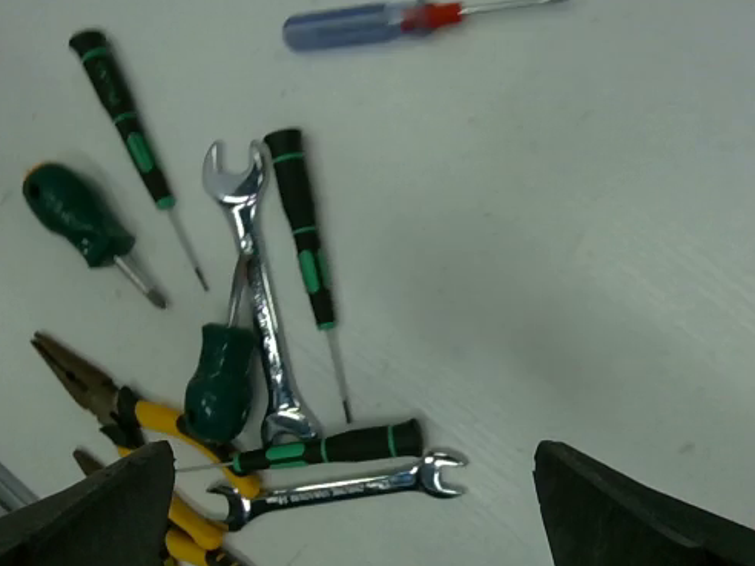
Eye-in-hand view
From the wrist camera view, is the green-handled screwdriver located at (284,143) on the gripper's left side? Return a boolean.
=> True
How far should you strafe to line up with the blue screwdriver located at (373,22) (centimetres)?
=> 1.1 cm to the right.
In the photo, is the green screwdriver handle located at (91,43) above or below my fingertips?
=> Above.
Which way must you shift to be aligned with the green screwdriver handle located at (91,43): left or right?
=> Left.
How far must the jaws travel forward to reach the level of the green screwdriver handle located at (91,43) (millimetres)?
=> 251 mm.
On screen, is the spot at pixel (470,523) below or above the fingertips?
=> Below.
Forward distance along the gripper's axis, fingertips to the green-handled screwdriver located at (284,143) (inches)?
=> 7.5 in.
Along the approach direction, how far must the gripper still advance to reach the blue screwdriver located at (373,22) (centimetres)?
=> 21.8 cm.
